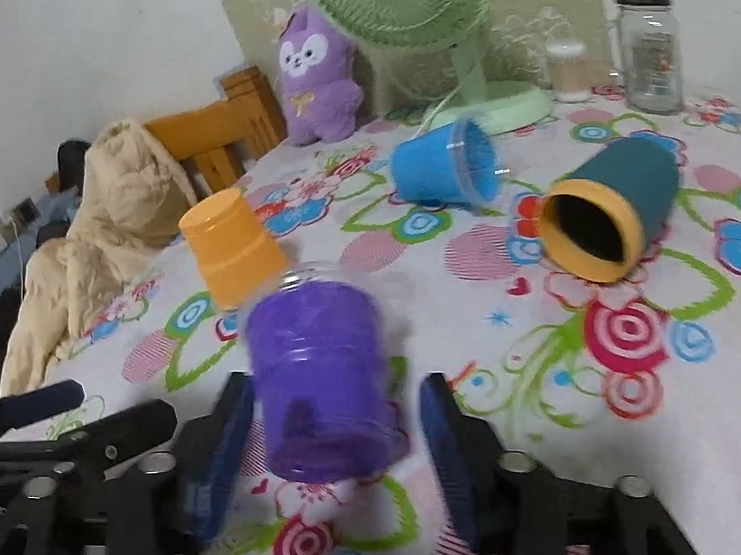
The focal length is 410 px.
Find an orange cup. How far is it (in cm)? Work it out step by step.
Location: (236, 254)
Opposite edges: (198, 268), (263, 226)
Size in the image = sqrt((263 - 198)^2 + (268 - 226)^2) = 77 px
Physical size ≈ 5.7 cm
Depth = focal length * physical size / size in the image = 410 * 5.7 / 77 = 30.4 cm
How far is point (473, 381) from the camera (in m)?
0.19
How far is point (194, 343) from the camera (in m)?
0.31
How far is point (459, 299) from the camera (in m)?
0.24
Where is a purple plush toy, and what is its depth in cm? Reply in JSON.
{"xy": [322, 97], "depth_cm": 55.5}
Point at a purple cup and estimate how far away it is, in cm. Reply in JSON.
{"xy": [318, 359], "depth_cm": 15.7}
